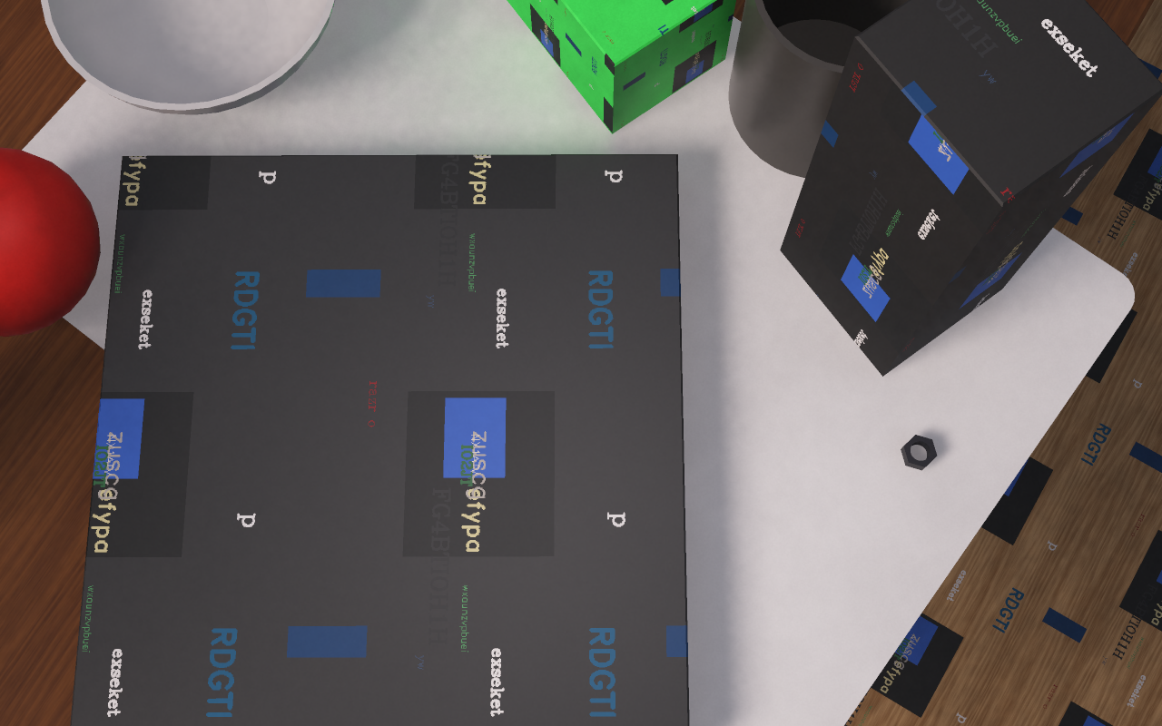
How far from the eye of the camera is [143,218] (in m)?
0.65

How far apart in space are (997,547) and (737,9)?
99.5cm

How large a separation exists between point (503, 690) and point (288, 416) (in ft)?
0.48

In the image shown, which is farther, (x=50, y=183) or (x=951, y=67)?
(x=50, y=183)

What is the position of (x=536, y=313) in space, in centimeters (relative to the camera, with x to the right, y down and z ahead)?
(-1.9, -2.1, 63.6)

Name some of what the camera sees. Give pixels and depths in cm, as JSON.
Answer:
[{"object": "box", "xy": [956, 159], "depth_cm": 46.9}]

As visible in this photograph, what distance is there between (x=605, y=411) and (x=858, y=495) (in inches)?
4.54

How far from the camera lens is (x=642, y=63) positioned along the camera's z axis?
63.6cm

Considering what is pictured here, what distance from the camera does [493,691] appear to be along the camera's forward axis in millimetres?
593

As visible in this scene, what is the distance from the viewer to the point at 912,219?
52.5 cm

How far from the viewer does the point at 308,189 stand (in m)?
0.65

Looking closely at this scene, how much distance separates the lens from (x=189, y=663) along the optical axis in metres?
0.60

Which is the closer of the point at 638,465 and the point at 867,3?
the point at 638,465

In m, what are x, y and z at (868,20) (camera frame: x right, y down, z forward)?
(0.132, -0.157, 0.682)

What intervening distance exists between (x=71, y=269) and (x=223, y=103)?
9.6 centimetres

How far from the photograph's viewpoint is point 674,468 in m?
0.62

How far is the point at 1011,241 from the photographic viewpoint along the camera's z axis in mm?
546
